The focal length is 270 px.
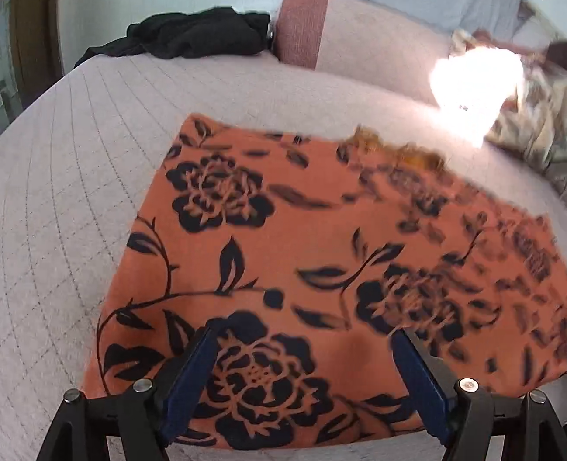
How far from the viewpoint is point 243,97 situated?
0.34m

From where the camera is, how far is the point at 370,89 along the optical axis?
491 mm

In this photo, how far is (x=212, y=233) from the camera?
0.15 metres

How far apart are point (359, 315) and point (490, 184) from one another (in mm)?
381

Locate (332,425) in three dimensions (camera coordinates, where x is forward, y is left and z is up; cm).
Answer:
(9.7, -2.1, -8.8)

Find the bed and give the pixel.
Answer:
(43, 220)

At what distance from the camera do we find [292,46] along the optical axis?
0.51m

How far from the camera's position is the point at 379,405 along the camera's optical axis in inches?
4.12

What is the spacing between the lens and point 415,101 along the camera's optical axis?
20.63 inches

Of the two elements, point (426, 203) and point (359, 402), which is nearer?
point (359, 402)

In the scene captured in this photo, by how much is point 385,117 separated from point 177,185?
0.35m

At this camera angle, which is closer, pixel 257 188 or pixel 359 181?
pixel 257 188

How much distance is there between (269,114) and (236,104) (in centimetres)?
5.0

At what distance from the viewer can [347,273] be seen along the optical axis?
15.4 cm

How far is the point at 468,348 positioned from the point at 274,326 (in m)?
0.12

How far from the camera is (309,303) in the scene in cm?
13.9

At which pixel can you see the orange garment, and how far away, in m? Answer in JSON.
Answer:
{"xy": [287, 239], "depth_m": 0.162}

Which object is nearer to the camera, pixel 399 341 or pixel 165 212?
pixel 399 341

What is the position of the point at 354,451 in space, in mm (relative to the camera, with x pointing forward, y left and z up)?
(108, -37, -122)
